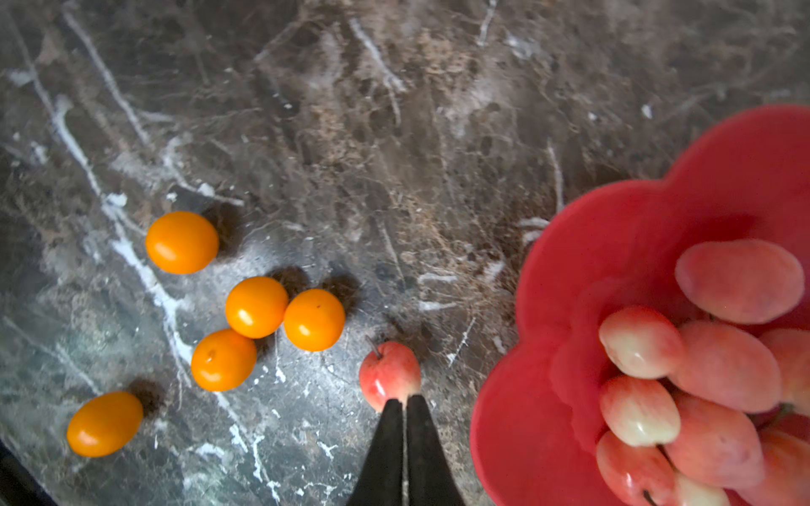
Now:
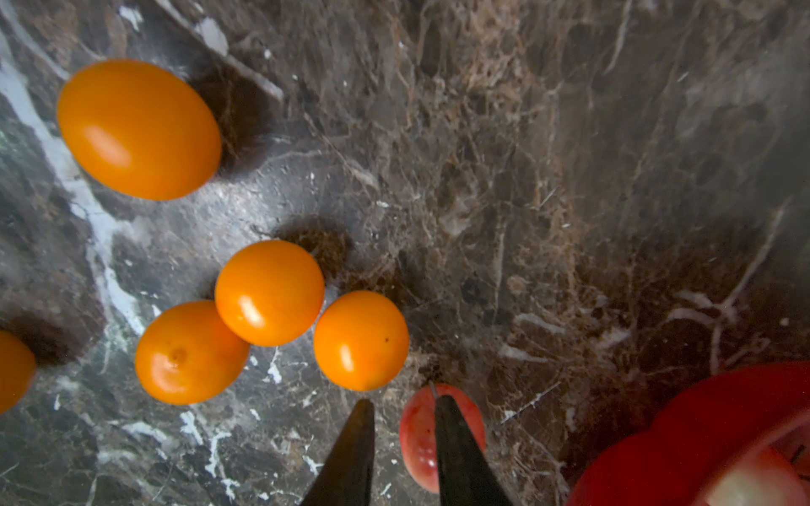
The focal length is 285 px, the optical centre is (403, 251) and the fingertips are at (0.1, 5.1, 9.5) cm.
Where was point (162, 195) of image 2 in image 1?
[191, 268]
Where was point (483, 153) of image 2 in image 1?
[352, 190]
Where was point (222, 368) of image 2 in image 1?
[238, 357]
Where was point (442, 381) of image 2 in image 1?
[389, 342]
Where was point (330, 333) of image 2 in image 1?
[289, 315]
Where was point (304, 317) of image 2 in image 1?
[277, 314]
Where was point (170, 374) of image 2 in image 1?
[208, 365]
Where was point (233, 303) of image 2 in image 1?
[235, 316]
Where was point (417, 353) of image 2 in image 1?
[365, 328]
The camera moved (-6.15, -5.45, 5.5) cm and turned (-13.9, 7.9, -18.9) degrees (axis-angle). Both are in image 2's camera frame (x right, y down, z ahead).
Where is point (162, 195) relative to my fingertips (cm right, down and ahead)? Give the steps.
Match in image 1: (191, 268)
Lens distortion: small
Without the rotation = (191, 268) rotated by (13.9, -7.9, 18.9) degrees = (130, 107)
Shift in y = 107 - 195 = -88 px
Pixels from centre = 107 - 251 = -144 px
Depth = (focal length × move down - pixels from centre × move ahead) / shift = (285 × (-5.45) - (-144) × 5.5) / (-88) = (-1553.25 - (-792)) / (-88) = -761.25 / (-88) = 8.7 cm
Right of the camera = (x - centre x) × depth / focal length = (162 - 403) × 8.7 / 285 = -7.4 cm
Down from the camera = (y - centre y) × depth / focal length = (195 - 251) × 8.7 / 285 = -1.7 cm
Offset = (right, down, depth) - fingertips = (-7.4, -1.7, 8.7) - (0.1, 5.1, 9.5) = (-7.5, -6.8, -0.8) cm
Would closing now pinch that exact spot? no
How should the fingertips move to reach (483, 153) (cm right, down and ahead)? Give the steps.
Match in image 1: (352, 190)
Lens distortion: small
Without the rotation = (352, 190) rotated by (13.9, -7.9, 18.9) degrees = (342, 87)
Shift in x = 342 - 483 = -141 px
Pixels from centre = 342 - 403 = -61 px
Depth = (focal length × move right - pixels from centre × move ahead) / shift = (285 × (-6.15) - (-61) × 5.5) / (-141) = (-1752.75 - (-335.5)) / (-141) = -1417.25 / (-141) = 10.1 cm
Right of the camera ≈ 2.8 cm
Down from the camera ≈ -3.2 cm
Offset = (right, down, depth) - fingertips = (2.8, -3.2, 10.1) - (0.1, 5.1, 9.5) = (2.7, -8.3, 0.6) cm
Would closing now pinch that exact spot? no
